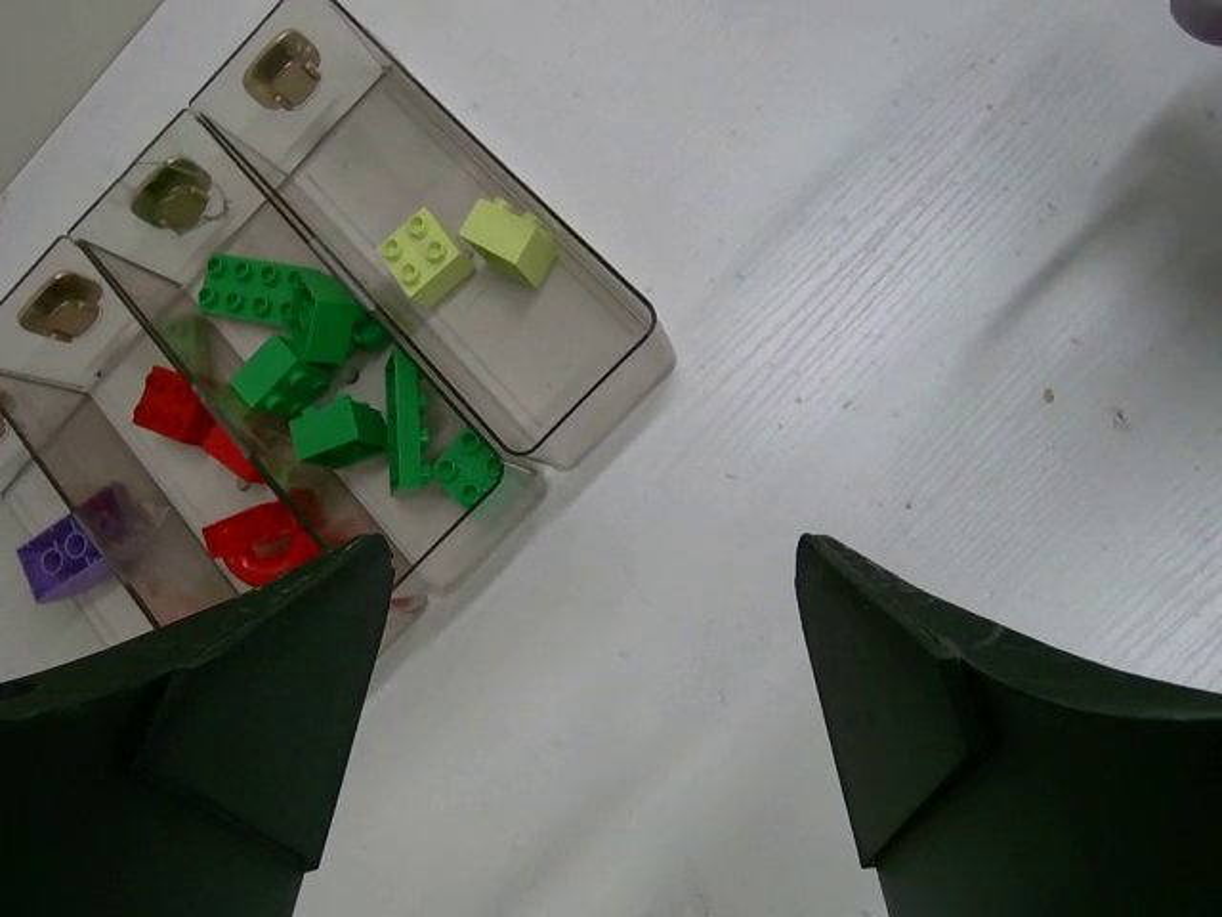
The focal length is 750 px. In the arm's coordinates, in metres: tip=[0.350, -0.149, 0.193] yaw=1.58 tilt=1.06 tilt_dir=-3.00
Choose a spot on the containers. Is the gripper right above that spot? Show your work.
Containers: at (562, 335)
Where the gripper would land: (700, 570)
Offset right in the image ≈ -0.062 m
Offset up in the image ≈ 0.109 m
Image right, in the arm's axes = (cos(yaw), sin(yaw)) = (cos(1.58), sin(1.58)) = (-0.009, 1.000)
Image up, in the arm's axes = (-sin(yaw), cos(yaw)) = (-1.000, -0.009)
Move = offset right × image right + offset up × image up = -0.062 × (-0.009, 1.000) + 0.109 × (-1.000, -0.009) = (-0.108, -0.063) m
Target = tip + move = (0.350, -0.149) + (-0.108, -0.063) = (0.242, -0.212) m
Distance to move = √((-0.108)² + (-0.063)²) = 0.125 m
Lined up (within 0.02 m)? 0.125 ≥ 0.02, so no
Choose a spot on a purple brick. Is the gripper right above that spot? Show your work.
Purple brick: at (67, 553)
Where the gripper would land: (700, 570)
Offset right in the image ≈ -0.310 m
Offset up in the image ≈ 0.010 m
Image right, in the arm's axes = (cos(yaw), sin(yaw)) = (cos(1.58), sin(1.58)) = (-0.009, 1.000)
Image up, in the arm's axes = (-sin(yaw), cos(yaw)) = (-1.000, -0.009)
Move = offset right × image right + offset up × image up = -0.310 × (-0.009, 1.000) + 0.010 × (-1.000, -0.009) = (-0.007, -0.310) m
Target = tip + move = (0.350, -0.149) + (-0.007, -0.310) = (0.343, -0.459) m
Distance to move = √((-0.007)² + (-0.310)²) = 0.310 m
Lined up (within 0.02 m)? 0.310 ≥ 0.02, so no
